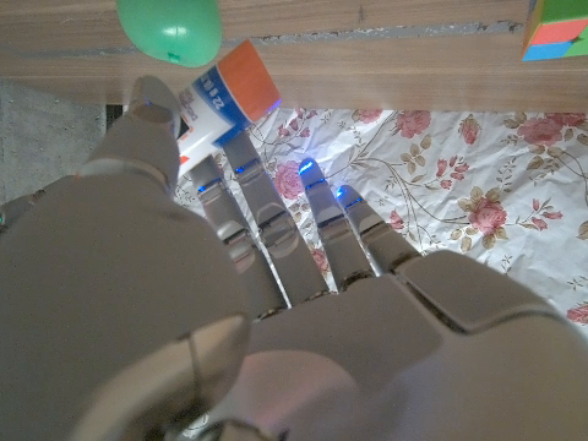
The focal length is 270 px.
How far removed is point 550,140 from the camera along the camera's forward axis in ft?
1.44

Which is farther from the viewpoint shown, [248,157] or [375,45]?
[375,45]

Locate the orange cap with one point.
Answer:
(246, 81)

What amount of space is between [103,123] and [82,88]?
8.29 inches

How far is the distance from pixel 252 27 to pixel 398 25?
151 mm

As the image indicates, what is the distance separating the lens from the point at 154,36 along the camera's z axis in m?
0.20

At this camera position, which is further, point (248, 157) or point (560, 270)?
point (560, 270)

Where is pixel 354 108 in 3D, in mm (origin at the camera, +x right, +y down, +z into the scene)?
(121, -203, 541)

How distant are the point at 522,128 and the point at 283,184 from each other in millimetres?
450

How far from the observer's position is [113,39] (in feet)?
1.22

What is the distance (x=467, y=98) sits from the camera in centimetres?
42.4

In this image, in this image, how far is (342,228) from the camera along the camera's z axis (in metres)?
0.12

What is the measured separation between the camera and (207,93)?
123 mm

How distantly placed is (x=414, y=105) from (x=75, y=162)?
0.84m

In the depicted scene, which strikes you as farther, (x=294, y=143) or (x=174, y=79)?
(x=294, y=143)

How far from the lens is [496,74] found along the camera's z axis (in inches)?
13.25

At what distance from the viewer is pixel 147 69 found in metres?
0.46

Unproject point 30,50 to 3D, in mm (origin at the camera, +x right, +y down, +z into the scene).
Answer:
(-399, -236, 443)
